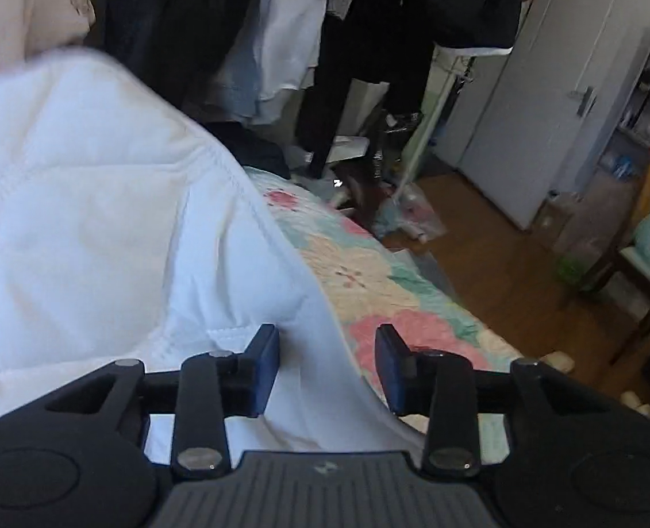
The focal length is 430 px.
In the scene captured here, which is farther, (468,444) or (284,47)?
(284,47)

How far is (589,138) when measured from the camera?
2222 mm

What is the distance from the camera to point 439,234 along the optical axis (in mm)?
2050

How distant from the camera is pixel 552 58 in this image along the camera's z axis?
2.249 meters

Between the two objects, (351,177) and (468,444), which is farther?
(351,177)

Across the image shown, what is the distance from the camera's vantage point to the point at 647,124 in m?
1.942

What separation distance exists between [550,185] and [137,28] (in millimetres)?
2566

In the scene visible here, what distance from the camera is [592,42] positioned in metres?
2.007

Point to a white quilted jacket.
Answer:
(76, 247)

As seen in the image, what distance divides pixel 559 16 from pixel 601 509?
2994 millimetres

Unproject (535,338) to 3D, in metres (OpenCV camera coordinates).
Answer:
(0.922, 0.335, 1.724)

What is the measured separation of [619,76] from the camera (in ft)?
6.440

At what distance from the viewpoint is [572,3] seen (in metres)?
2.025

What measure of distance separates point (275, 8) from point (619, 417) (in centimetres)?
91.3

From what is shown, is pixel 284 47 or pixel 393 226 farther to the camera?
pixel 393 226

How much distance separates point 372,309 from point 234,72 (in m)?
0.639

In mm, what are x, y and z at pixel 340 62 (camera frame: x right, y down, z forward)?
(41, -533, 1062)

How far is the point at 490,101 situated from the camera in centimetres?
270.0
